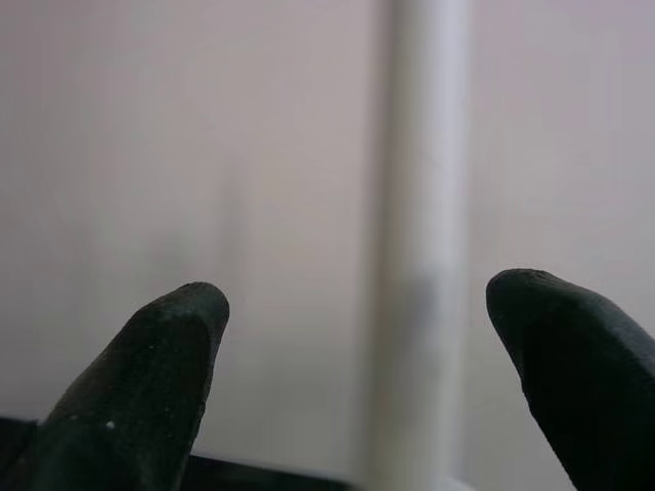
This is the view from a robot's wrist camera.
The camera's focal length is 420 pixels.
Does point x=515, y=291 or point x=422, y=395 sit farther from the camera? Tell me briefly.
Point x=422, y=395, by depth.

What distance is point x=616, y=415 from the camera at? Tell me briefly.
The depth is 63 millimeters.

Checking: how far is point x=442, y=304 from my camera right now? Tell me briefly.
Close to 114 millimeters.

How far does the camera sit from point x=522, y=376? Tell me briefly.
It's roughly 83 millimeters from the lens.

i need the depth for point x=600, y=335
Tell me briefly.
Depth: 68 millimeters.

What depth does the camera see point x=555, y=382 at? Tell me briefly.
Roughly 74 millimeters from the viewpoint.

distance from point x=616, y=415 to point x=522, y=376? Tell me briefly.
Somewhere around 20 millimeters.

